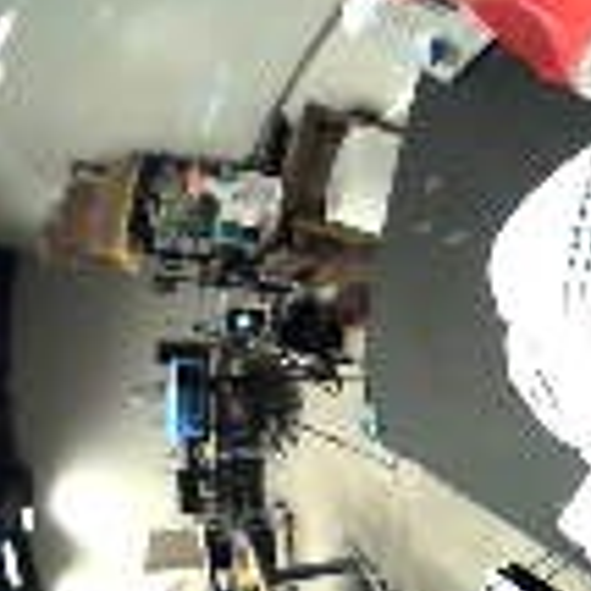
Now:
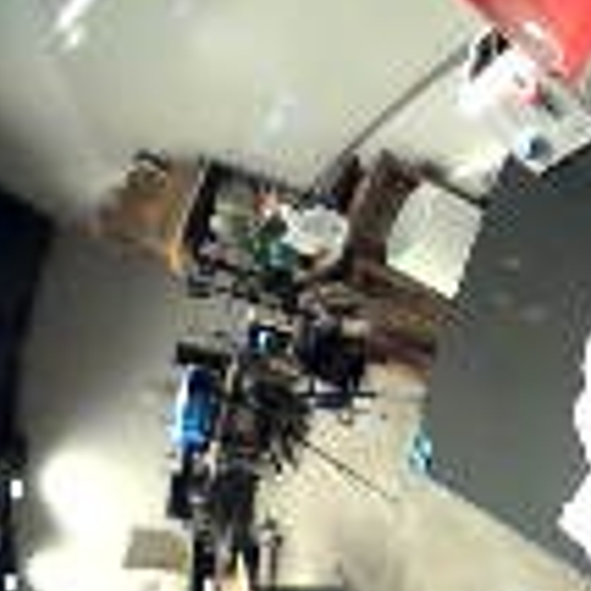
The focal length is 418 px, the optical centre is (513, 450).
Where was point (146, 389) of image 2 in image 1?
[134, 393]
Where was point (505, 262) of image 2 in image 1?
[422, 186]
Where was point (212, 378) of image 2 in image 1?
[198, 370]
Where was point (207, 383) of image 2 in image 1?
[194, 376]
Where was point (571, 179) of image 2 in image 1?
[479, 88]
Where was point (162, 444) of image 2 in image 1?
[161, 445]
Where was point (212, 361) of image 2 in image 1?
[196, 353]
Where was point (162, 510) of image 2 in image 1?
[175, 509]
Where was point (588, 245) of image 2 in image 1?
[505, 147]
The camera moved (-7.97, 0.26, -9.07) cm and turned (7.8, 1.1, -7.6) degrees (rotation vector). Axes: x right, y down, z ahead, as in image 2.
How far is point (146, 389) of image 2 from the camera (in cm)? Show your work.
Same point in image 1: (134, 393)
Lens distortion: too large to triangulate
Estimated depth ≈ 420.5 cm
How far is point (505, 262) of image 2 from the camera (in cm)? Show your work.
Same point in image 1: (422, 186)
Lens distortion: too large to triangulate
Estimated depth ≈ 67.0 cm
